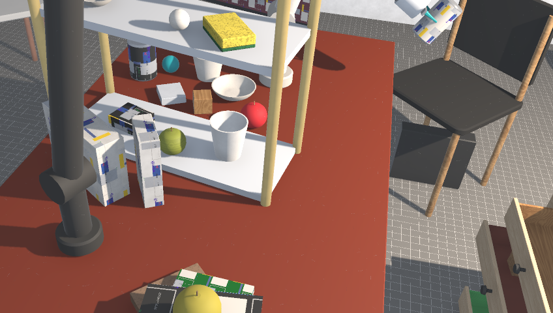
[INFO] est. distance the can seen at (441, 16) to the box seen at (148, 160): 86 cm.
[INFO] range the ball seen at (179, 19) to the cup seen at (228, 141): 29 cm.
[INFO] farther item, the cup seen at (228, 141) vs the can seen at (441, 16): The can.
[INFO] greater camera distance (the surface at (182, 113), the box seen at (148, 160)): The surface at (182, 113).
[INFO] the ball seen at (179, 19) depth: 103 cm.
